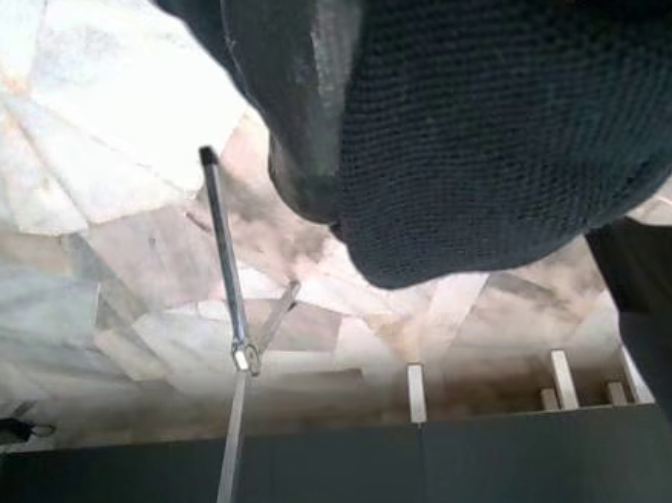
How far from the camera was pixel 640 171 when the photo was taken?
0.221 ft

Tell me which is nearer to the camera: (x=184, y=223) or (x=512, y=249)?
(x=512, y=249)

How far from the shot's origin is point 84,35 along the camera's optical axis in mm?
970

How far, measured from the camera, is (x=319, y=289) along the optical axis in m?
1.48

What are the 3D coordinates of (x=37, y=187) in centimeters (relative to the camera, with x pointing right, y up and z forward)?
(-59.0, 12.7, 122.2)

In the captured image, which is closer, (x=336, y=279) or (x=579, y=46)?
(x=579, y=46)

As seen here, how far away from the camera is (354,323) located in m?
1.60

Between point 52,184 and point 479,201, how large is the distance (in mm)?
1289

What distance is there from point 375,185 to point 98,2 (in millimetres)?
1003

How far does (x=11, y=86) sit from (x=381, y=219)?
114.3cm

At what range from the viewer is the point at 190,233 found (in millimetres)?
1338

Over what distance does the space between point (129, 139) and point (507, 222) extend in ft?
3.77

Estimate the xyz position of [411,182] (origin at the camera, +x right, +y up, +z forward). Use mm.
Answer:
(8, 8, 67)

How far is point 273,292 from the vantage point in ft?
4.86

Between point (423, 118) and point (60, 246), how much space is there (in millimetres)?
1446

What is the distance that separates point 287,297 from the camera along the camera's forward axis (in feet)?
4.54

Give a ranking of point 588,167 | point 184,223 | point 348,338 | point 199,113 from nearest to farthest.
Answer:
point 588,167, point 199,113, point 184,223, point 348,338

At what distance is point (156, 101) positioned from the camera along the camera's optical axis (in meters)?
1.06

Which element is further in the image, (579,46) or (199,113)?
(199,113)

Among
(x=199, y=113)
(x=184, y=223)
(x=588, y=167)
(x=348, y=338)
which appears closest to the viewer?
(x=588, y=167)

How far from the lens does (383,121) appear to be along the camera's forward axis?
0.07 metres

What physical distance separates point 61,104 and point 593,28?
1.14 m

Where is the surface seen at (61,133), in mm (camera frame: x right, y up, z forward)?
(-494, 212, 1114)
